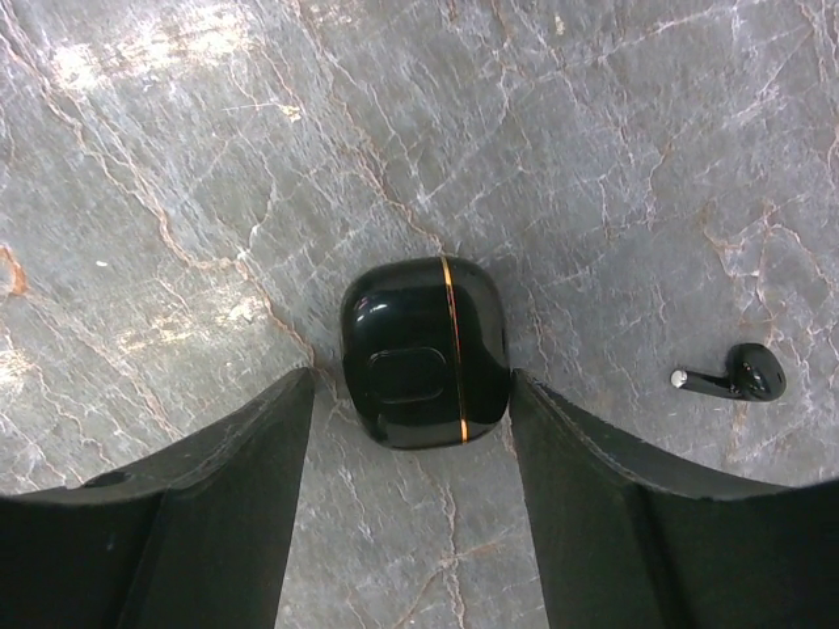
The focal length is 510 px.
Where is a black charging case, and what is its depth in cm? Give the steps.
Position in the image: (424, 334)
Opposite edges: (414, 261), (435, 446)
Span in pixels = √((435 - 414)² + (446 - 261)²) = 186 px
True span ≈ 5.0 cm
Depth = focal length · true span / span in pixels = 510 · 5.0 / 186 = 13.7 cm
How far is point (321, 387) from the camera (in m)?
0.15
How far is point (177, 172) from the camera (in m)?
0.14
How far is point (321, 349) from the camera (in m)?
0.15
